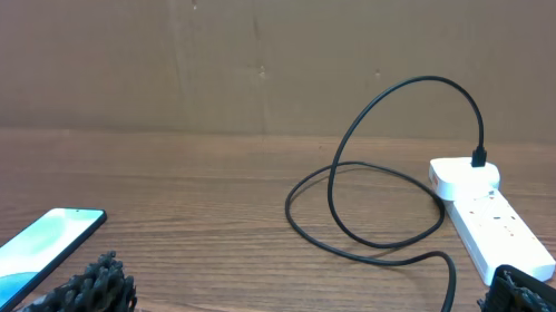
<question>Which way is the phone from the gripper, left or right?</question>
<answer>Left, as far as I can tell.</answer>
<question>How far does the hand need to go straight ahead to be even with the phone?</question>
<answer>Close to 7.1 inches.</answer>
